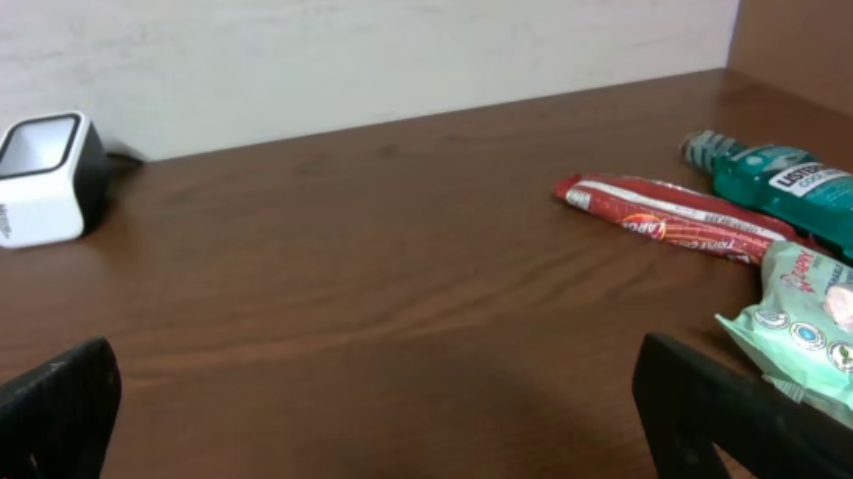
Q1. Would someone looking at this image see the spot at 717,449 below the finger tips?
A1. yes

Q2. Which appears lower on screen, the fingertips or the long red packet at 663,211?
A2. the fingertips

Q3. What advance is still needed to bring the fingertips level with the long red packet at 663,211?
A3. 27.5 cm

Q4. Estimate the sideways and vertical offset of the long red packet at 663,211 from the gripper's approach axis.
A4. right by 22.2 cm, then down by 9.5 cm

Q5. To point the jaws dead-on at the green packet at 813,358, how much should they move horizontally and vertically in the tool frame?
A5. right by 21.7 cm, then down by 10.1 cm

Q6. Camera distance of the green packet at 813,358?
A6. 24.6 cm

